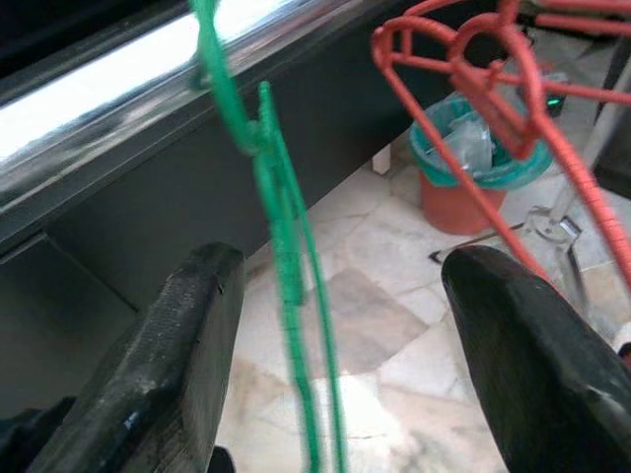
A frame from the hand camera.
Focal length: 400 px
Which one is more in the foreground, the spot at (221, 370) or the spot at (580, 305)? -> the spot at (221, 370)
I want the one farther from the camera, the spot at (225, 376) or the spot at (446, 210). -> the spot at (446, 210)
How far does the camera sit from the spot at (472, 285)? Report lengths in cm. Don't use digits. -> eight centimetres
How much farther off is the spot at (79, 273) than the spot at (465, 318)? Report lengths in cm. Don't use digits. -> forty-nine centimetres
